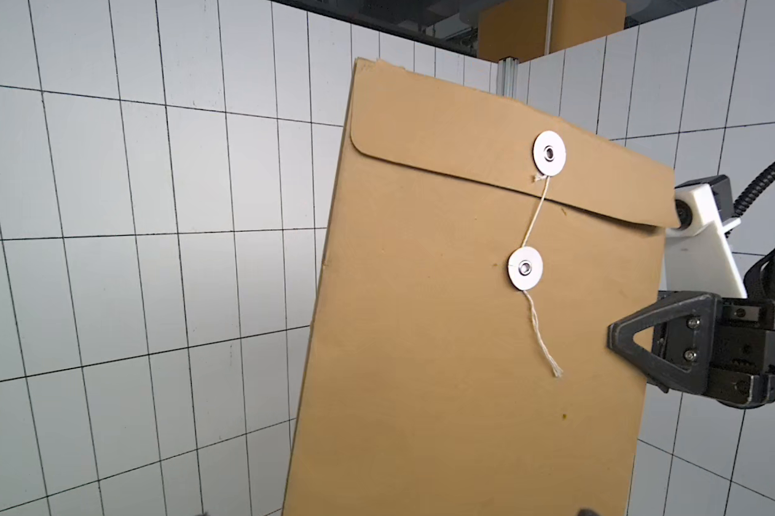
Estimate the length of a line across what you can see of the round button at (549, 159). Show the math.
Physical size ≈ 2.5 cm
Edges: (549, 130), (549, 175)
Size in the image = 175 - 130 = 45 px
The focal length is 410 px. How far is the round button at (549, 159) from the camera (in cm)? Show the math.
Distance = focal length · physical size / size in the image = 410 · 2.5 / 45 = 22.8 cm
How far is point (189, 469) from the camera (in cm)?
64.9
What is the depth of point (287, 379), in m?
0.720
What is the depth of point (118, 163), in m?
0.525
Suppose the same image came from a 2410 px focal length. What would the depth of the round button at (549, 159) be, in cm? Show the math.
Distance = focal length · physical size / size in the image = 2410 · 2.5 / 45 = 133.9 cm
